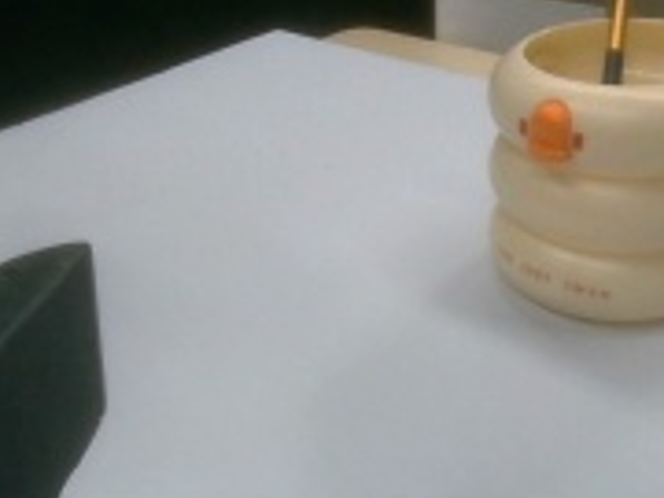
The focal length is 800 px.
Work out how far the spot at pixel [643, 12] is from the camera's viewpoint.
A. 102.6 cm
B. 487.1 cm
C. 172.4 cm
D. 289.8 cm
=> C.
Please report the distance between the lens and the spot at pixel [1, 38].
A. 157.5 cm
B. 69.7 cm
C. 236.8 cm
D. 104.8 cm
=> D.
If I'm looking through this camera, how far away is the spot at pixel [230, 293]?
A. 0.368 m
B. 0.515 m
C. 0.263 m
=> A.
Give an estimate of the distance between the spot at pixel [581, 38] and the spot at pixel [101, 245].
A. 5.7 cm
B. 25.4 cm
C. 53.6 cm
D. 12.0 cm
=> B.
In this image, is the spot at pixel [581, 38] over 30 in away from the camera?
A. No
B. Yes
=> A.
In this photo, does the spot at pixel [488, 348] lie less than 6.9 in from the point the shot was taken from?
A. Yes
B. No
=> B.
